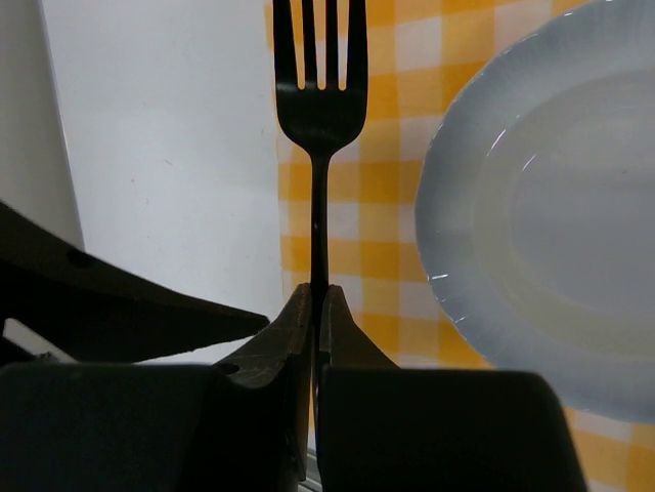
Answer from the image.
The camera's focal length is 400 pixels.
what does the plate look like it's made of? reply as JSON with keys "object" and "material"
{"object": "plate", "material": "glossy ceramic or glass"}
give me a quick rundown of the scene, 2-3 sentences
A dark gripper is at the bottom of the view, with its tips at the handle of a black fork whose tines point toward the top. To the right is an empty pale plate on a yellow and white checked covering. The left side is mostly a plain pale surface, with another dark pointed part reaching in from the edge.
Need depth of pixel 368,114 from the camera. Roughly is fine. Spell it out.
Twenty-four centimetres.
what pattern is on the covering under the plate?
yellow and white checks
Where along the depth axis is the slim black fork at 318,114, counting from the camera? Roughly is fine. Spell it out.
Twelve centimetres.
pixel 253,357 further than 4 centimetres from cam
Yes.
